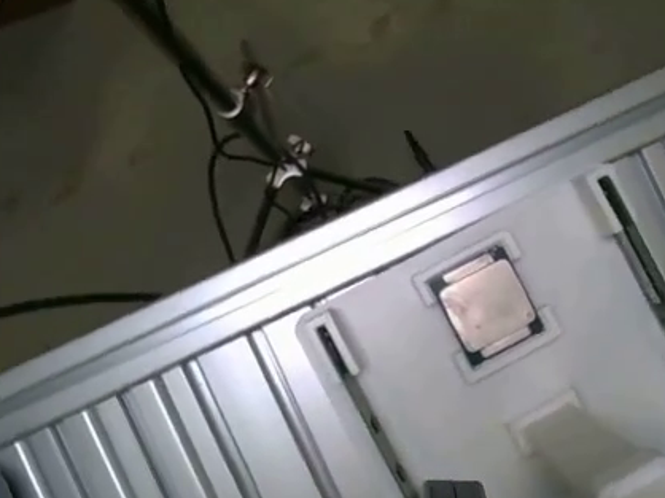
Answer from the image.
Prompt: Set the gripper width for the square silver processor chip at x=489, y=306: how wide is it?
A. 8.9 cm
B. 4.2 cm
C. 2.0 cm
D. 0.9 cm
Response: B. 4.2 cm

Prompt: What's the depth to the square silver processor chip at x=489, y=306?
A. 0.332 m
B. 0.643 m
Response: A. 0.332 m

